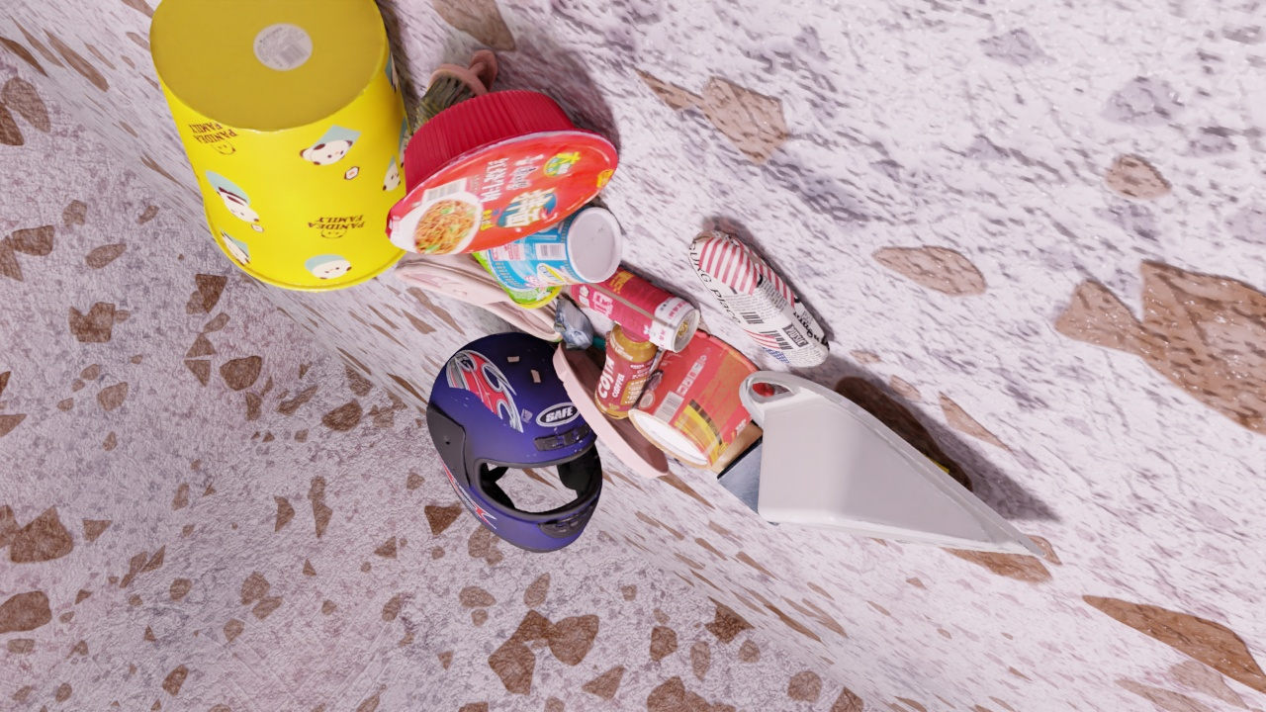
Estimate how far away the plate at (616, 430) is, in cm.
123.0
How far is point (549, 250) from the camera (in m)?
0.829
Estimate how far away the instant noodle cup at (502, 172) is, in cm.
73.4
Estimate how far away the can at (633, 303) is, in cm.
93.5
